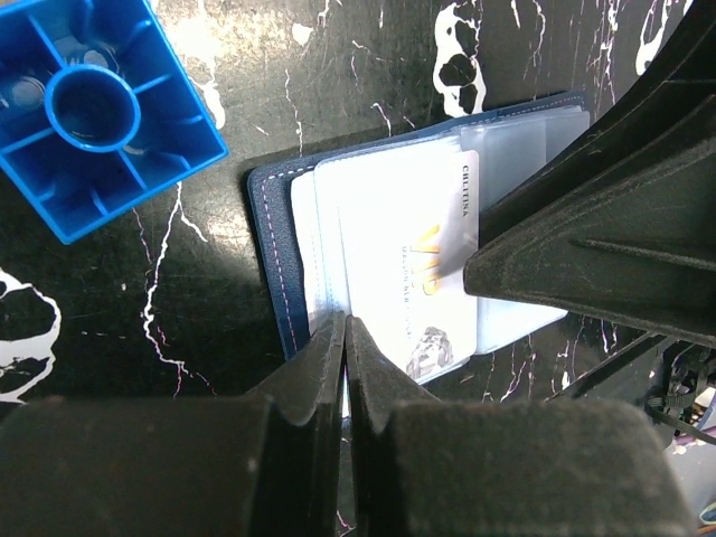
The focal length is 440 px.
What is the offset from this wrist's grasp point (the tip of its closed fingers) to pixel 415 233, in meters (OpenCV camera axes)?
(0.024, -0.031, 0.001)

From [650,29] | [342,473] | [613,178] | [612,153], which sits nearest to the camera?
[342,473]

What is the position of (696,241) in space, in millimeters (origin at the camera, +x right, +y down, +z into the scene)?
(98, -9, 123)

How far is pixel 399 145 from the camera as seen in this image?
145 millimetres

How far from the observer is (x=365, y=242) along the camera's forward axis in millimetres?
144

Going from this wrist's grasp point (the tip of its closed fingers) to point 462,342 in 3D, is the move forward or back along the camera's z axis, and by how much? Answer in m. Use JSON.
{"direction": "forward", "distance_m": 0.031}

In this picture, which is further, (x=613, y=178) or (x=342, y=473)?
(x=613, y=178)

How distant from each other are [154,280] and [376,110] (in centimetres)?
8.7

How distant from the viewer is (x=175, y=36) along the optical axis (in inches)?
4.24

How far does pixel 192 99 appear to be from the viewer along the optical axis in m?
0.075

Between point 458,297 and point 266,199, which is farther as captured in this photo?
point 458,297

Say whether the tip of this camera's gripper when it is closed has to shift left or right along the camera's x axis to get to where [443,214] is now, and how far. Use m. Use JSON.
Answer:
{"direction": "right", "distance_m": 0.035}

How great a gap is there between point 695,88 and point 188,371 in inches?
6.89

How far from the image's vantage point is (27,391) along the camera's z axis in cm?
11.1

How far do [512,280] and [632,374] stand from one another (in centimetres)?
24.6

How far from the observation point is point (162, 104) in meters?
0.086

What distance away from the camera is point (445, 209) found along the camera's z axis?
153 millimetres

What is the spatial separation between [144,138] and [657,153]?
0.130 metres

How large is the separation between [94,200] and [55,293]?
49 mm

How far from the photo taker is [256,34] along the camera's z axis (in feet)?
0.386

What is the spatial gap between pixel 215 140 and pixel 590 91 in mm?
190

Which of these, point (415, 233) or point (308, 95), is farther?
point (415, 233)

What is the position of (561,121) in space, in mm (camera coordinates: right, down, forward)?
(88, -62, 180)

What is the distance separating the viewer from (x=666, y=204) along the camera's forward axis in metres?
0.120

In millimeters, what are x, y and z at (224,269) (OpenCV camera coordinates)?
(-37, -1, 131)

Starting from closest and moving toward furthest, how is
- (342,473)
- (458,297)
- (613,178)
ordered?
(342,473), (613,178), (458,297)

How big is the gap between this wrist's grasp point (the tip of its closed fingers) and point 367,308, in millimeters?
10
